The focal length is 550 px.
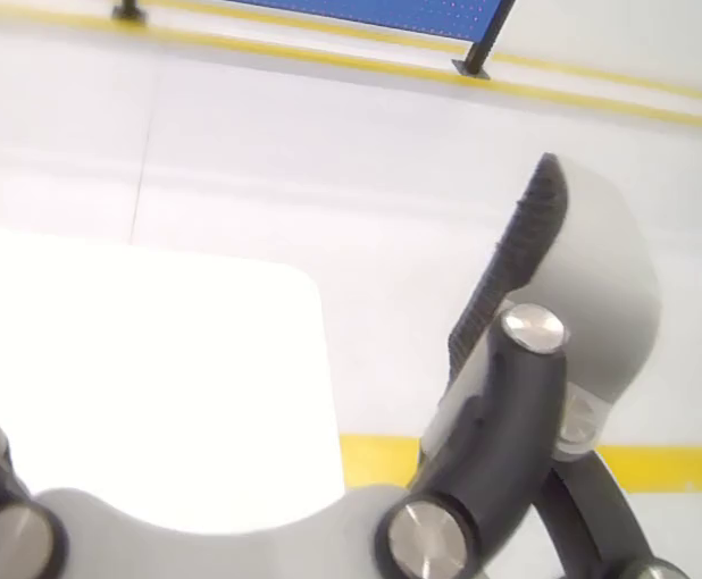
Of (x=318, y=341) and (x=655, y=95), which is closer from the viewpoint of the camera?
(x=318, y=341)

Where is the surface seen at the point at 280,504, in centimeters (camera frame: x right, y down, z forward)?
(-4.7, 13.8, 38.0)

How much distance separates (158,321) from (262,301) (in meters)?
0.091

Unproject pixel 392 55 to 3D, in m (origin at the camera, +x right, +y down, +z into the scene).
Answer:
(0.182, -0.934, 2.150)

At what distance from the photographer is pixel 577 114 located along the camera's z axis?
2.252 m

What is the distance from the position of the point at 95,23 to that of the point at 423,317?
1490 millimetres

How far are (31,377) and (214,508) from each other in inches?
6.05

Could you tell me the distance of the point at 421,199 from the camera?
1.643 meters

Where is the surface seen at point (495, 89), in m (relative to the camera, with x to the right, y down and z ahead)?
(0.576, -0.782, 2.182)

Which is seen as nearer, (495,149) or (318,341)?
(318,341)

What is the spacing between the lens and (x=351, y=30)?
2.126 metres

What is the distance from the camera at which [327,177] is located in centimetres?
158.1

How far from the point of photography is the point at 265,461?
1.289ft

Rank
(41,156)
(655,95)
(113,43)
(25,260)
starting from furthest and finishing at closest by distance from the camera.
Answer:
1. (655,95)
2. (113,43)
3. (41,156)
4. (25,260)

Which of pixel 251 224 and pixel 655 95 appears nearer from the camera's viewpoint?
pixel 251 224

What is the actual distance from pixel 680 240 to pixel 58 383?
1.982m

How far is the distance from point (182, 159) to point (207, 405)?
1183 mm

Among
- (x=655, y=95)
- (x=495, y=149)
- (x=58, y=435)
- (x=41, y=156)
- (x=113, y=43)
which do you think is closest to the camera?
(x=58, y=435)

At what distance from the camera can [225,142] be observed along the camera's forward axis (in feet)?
5.049

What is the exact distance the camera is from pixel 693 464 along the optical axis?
140.2cm

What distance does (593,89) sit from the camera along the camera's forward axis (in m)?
2.478

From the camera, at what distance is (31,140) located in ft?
4.316

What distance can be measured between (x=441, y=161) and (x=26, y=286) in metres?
1.548
